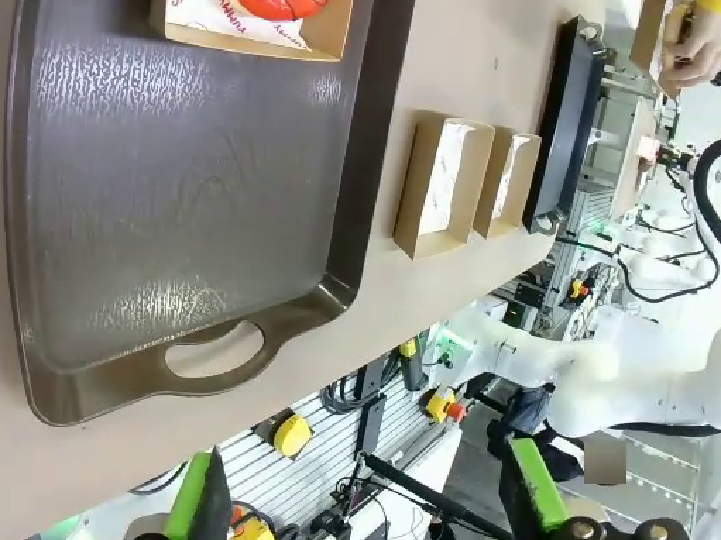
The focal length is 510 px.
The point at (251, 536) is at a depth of 0.659 m.
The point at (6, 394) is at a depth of 0.230 m.
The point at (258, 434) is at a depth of 0.691 m.
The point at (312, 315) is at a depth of 0.415 m.
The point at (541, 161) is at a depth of 0.794 m.
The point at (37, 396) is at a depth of 0.227 m.
